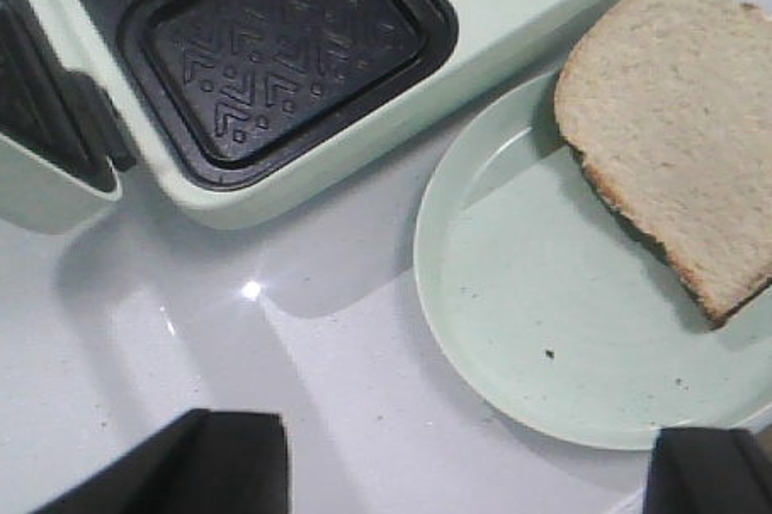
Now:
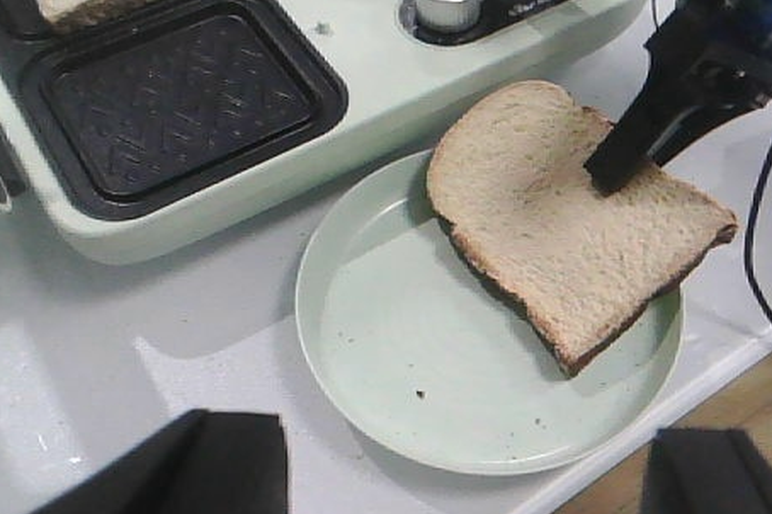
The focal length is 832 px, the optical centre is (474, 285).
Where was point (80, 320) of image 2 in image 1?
[207, 281]
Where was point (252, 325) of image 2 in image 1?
[374, 281]
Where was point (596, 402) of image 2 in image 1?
[745, 358]
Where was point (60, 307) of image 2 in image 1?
[186, 267]
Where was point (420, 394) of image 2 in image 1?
[550, 353]
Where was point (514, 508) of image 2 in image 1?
hidden
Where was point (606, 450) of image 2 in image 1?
[760, 414]
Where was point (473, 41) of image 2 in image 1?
out of view
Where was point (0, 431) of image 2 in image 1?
[144, 398]
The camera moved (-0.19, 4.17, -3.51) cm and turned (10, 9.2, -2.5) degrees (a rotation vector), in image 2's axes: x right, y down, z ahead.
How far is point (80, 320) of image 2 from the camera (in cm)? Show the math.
In image 1: (207, 281)
Lens distortion: small
Corrected for the turn = (207, 281) rotated by (-10, -9.2, 2.5) degrees = (42, 417)
Shift in y = 417 − 320 = 97 px
Pixels from centre = 417 − 285 = 132 px
Depth = (focal length × move down − pixels from centre × move ahead) ÷ shift = (832 × 4.17 − 132 × (-3.51)) ÷ 97 = (3469.44 − (-463.32)) ÷ 97 = 3932.76 ÷ 97 = 40.5 cm
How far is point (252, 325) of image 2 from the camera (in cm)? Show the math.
In image 1: (374, 281)
Lens distortion: small
Corrected for the turn = (374, 281) rotated by (-10, -9.2, 2.5) degrees = (229, 423)
Shift in y = 423 − 325 = 98 px
Pixels from centre = 423 − 285 = 138 px
Depth = (focal length × move down − pixels from centre × move ahead) ÷ shift = (832 × 4.17 − 138 × (-3.51)) ÷ 98 = (3469.44 − (-484.38)) ÷ 98 = 3953.82 ÷ 98 = 40.3 cm
